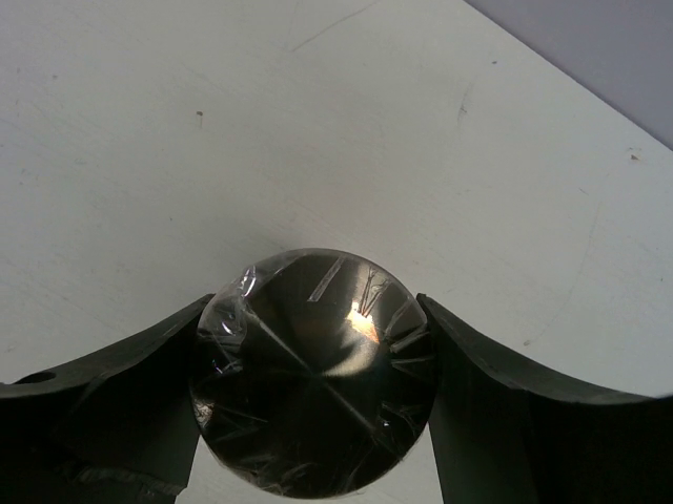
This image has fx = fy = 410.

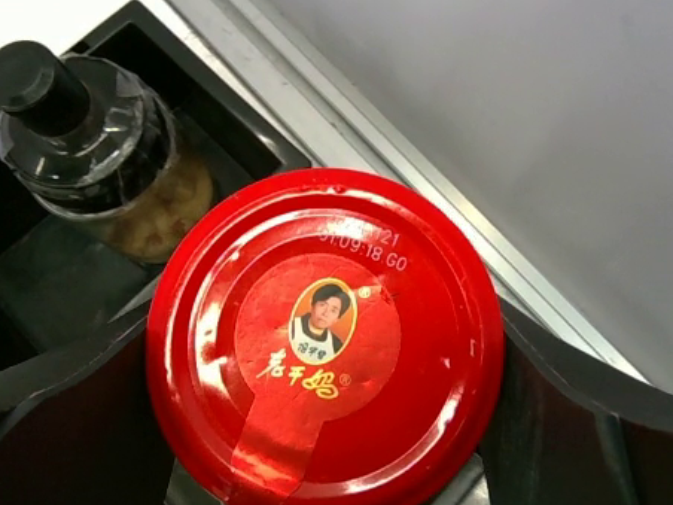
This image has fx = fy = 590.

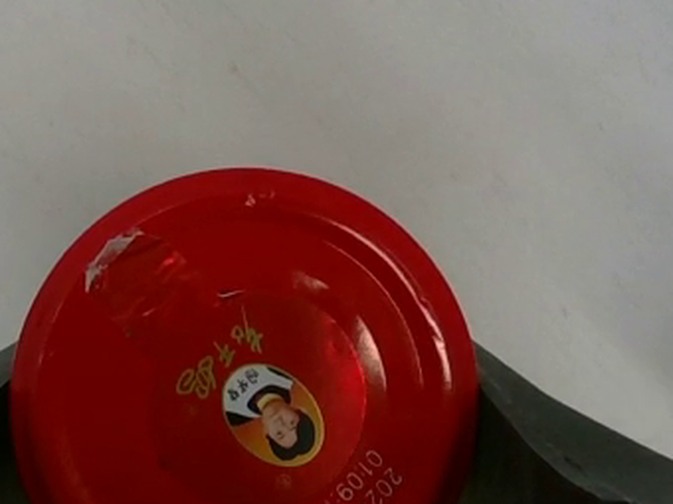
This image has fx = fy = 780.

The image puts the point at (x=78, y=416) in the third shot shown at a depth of 10.1 centimetres.
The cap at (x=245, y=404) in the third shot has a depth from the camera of 10.3 centimetres.
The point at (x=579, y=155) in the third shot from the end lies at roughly 28.7 centimetres from the camera.
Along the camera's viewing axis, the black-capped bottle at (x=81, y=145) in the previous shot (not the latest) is 20.9 centimetres out.
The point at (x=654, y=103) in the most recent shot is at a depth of 27.6 centimetres.
